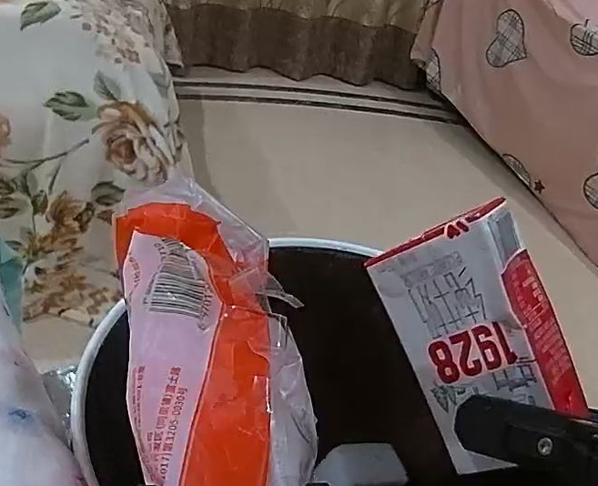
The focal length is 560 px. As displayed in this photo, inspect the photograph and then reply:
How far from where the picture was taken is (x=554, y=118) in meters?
1.463

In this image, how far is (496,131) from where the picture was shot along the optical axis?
5.619ft

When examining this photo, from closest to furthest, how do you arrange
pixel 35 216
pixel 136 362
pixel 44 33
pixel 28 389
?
pixel 136 362, pixel 28 389, pixel 44 33, pixel 35 216

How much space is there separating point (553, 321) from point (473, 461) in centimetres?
5.8

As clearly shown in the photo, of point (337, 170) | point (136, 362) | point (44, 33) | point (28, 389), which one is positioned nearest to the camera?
point (136, 362)

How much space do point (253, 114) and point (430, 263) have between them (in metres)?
1.565

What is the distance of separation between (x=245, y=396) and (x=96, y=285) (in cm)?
79.7

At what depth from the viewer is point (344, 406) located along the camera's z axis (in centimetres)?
31.7

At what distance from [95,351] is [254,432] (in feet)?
0.375

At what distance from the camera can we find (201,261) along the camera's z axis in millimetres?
141

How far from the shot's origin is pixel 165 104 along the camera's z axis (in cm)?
83.2

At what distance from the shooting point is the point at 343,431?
0.321m

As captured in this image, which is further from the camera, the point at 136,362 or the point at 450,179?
the point at 450,179

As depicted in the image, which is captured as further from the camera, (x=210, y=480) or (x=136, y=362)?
(x=136, y=362)

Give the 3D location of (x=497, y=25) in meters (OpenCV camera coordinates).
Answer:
(0.650, -0.729, 1.661)

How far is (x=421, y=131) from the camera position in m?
1.859

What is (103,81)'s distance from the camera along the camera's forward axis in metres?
0.748

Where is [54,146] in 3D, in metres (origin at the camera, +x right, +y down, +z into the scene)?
(-0.340, -0.148, 0.741)

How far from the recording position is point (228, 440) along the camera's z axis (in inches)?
4.28

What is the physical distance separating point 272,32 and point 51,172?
1.403m

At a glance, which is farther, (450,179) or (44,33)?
(450,179)

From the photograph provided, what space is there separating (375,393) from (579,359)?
0.910m

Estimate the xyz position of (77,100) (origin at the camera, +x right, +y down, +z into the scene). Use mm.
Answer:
(-301, -211, 734)
